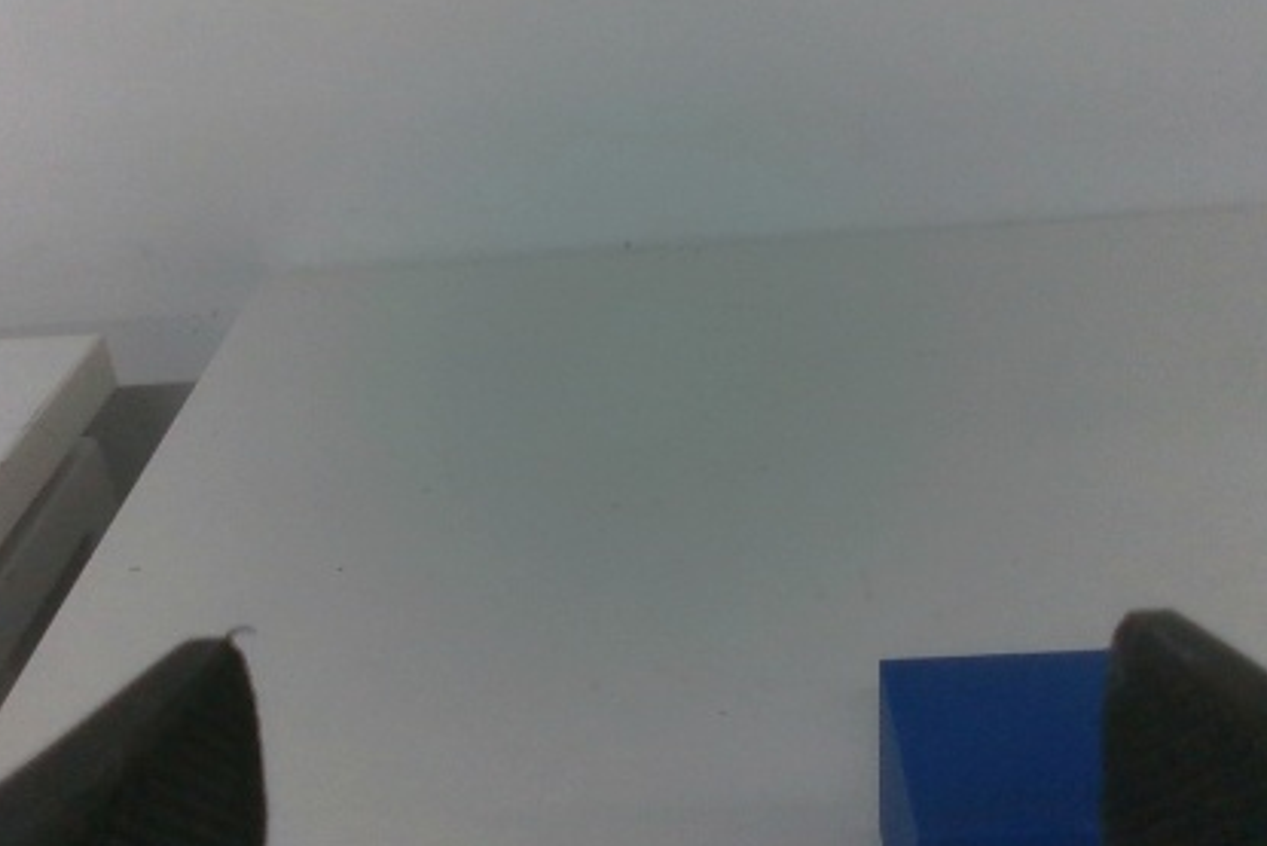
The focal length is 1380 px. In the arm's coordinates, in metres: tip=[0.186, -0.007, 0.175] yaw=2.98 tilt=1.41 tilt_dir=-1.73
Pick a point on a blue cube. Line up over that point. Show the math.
Blue cube: at (996, 783)
Where the gripper would land: below the image
Gap right in the image: about 0.063 m
Gap up in the image: about 0.107 m
Image right, in the arm's axes = (cos(yaw), sin(yaw)) = (cos(2.98), sin(2.98)) = (-0.987, 0.161)
Image up, in the arm's axes = (-sin(yaw), cos(yaw)) = (-0.161, -0.987)
Move = gap right * image right + gap up * image up = 0.063 * (-0.987, 0.161) + 0.107 * (-0.161, -0.987) = (-0.079, -0.095) m
New position = tip + move = (0.186, -0.007) + (-0.079, -0.095) = (0.107, -0.102) m
Distance to move = sqrt((-0.079)^2 + (-0.095)^2) = 0.124 m
Lined up to begin with (within 0.02 m)? 0.124 >= 0.02, so no
